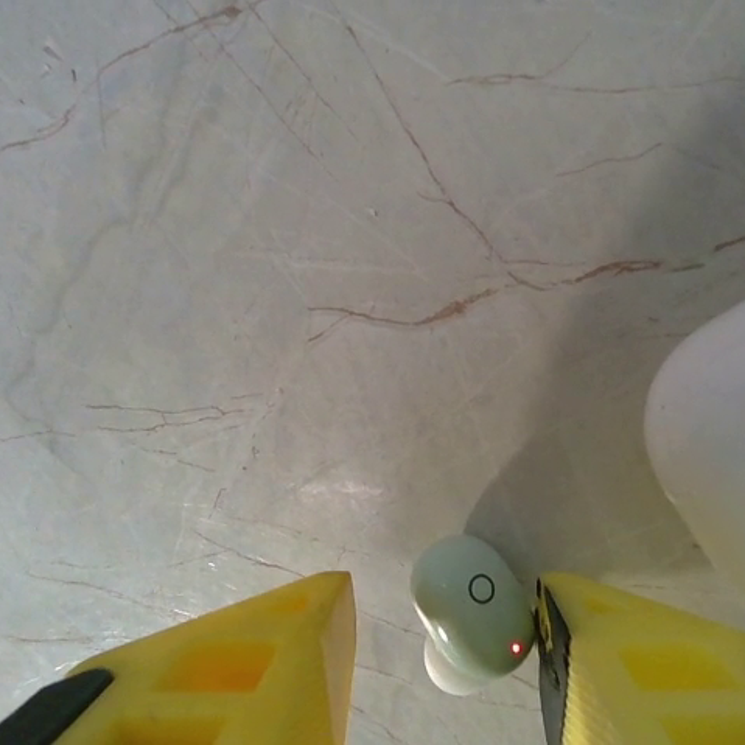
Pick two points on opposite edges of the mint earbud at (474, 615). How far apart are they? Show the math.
Actual size ≈ 2.2 cm
Opposite edges: (457, 536), (489, 681)
Size in the image = √((489 − 457)² + (681 − 536)²) = 148 px
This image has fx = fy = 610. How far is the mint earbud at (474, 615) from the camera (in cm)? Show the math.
Depth = focal length × actual size / size in the image = 610 × 2.2 / 148 = 9.1 cm
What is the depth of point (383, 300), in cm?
9.3
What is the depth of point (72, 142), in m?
0.10
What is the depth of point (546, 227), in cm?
8.3
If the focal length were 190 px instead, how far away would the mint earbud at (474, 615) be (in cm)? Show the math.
Depth = focal length × actual size / size in the image = 190 × 2.2 / 148 = 2.8 cm
